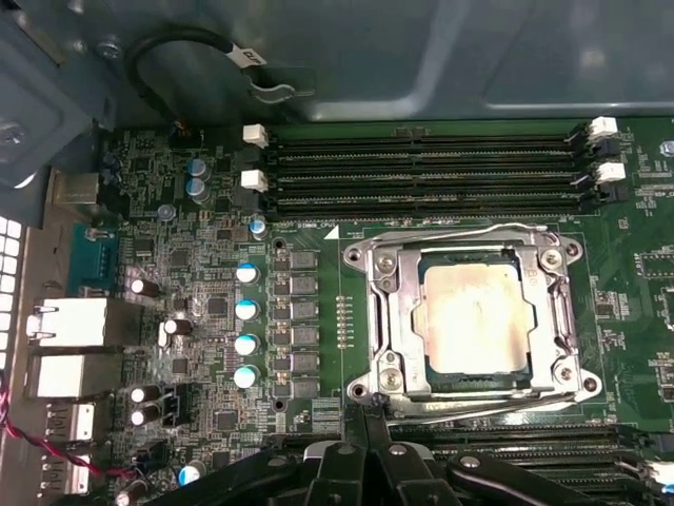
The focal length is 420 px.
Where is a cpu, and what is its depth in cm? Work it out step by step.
Location: (471, 316)
Edges: (413, 318), (533, 318)
Size in the image = 533 − 413 = 120 px
True size ≈ 4.8 cm
Distance = focal length × true size / size in the image = 420 × 4.8 / 120 = 16.8 cm
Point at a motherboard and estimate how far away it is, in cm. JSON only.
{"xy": [304, 316], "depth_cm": 16.8}
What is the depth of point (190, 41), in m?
0.140
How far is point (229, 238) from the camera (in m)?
0.180
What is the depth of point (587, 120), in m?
0.192
